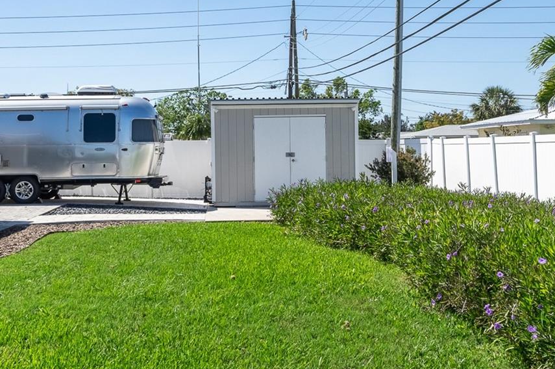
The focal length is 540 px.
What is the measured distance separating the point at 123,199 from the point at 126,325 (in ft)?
37.8

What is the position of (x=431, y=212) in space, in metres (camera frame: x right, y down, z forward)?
(1.59, 0.28, 5.93)

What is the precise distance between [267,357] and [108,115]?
34.0 feet

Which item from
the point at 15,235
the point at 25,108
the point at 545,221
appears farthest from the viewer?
the point at 25,108

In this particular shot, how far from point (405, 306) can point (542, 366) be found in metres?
1.42

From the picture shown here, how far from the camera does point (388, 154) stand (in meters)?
13.1

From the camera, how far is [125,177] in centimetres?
1306

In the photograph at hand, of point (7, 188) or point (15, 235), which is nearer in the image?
point (15, 235)

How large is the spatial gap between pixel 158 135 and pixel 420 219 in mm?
8989

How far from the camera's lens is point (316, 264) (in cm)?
640

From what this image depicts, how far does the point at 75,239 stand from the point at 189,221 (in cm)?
256

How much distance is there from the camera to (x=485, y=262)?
14.0 feet

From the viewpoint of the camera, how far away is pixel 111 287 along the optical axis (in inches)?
206

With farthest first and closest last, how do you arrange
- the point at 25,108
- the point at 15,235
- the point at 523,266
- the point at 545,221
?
the point at 25,108, the point at 15,235, the point at 545,221, the point at 523,266

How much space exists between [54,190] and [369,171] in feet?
29.1

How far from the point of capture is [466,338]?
4266mm

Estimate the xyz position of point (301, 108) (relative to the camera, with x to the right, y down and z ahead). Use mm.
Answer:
(552, -1844, 13065)

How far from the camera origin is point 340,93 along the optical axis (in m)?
37.4

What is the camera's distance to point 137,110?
42.7 ft

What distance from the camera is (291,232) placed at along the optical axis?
872 centimetres

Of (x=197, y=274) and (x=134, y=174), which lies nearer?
(x=197, y=274)

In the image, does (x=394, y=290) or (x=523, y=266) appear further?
(x=394, y=290)

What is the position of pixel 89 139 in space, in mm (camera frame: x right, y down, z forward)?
(-4574, -1098, 12855)
